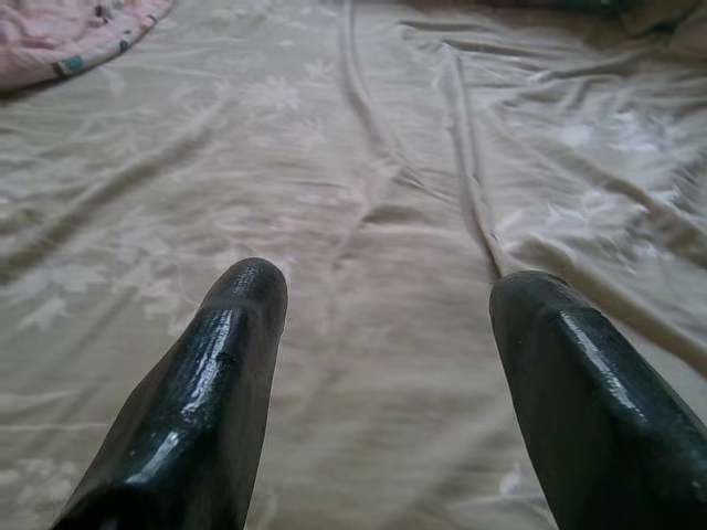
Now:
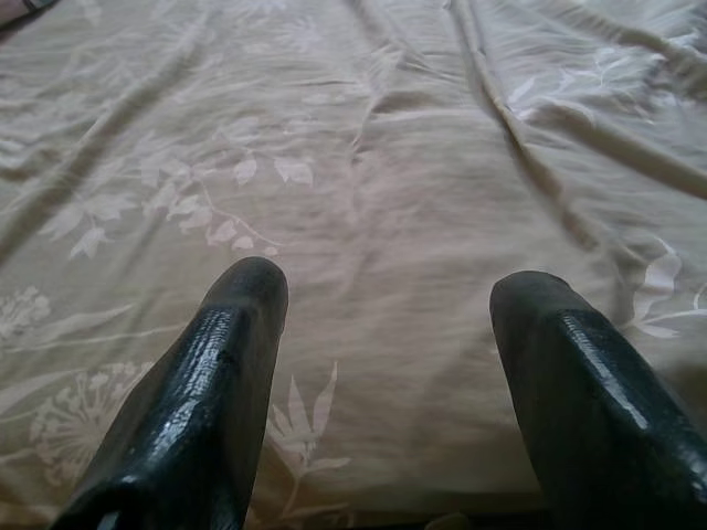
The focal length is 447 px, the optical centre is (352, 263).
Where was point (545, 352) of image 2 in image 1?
on the gripper
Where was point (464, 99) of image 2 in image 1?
[453, 221]
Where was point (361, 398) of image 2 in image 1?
out of view
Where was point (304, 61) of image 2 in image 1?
[305, 160]
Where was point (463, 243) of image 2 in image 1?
[432, 373]
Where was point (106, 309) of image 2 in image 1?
[42, 392]
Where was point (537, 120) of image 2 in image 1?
[521, 253]
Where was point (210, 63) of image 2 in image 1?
[214, 148]
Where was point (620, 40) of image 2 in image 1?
[606, 186]
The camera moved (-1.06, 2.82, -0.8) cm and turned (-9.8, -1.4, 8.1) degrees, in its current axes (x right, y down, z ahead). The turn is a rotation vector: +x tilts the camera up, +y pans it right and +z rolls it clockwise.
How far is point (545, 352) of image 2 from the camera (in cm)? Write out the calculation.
Same point in image 1: it moves with the camera, so can't triangulate
Depth: about 7.6 cm
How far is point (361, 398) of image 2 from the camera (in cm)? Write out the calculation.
Same point in image 1: out of view, so can't triangulate
Depth: about 27.3 cm
